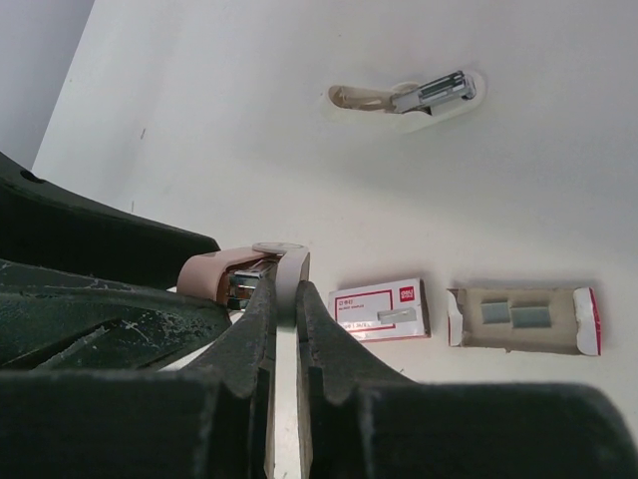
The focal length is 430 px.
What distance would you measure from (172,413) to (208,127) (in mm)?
432

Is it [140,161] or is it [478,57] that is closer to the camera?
[478,57]

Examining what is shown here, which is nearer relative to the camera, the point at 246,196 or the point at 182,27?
the point at 246,196

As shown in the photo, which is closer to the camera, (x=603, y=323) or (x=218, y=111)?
(x=603, y=323)

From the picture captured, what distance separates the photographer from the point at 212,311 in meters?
0.139

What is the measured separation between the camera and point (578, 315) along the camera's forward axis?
24.6cm

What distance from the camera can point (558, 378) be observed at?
251 millimetres

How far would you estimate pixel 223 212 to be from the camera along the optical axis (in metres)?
0.399

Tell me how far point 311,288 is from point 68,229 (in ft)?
0.320

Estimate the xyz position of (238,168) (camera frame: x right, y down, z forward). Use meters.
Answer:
(-0.076, -0.067, 0.401)

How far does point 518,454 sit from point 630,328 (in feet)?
0.857

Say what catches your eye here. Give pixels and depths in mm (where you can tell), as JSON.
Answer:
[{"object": "drawn-out greyish cardboard tray", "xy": [476, 337], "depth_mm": 273}, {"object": "bright metal magazine", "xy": [244, 284]}, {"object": "metal channel", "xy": [407, 95], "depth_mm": 309}, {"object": "staples", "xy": [530, 317], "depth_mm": 261}, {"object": "flat red-and-white box sleeve", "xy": [356, 304], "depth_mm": 301}]

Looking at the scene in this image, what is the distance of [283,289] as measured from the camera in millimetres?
133

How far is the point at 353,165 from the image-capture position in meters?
0.342

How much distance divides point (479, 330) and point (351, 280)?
9.5cm

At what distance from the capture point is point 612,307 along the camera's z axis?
9.66 inches

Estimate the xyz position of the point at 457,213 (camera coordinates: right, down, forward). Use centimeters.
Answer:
(9.3, -1.8, 29.6)

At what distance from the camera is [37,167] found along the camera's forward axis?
0.591m
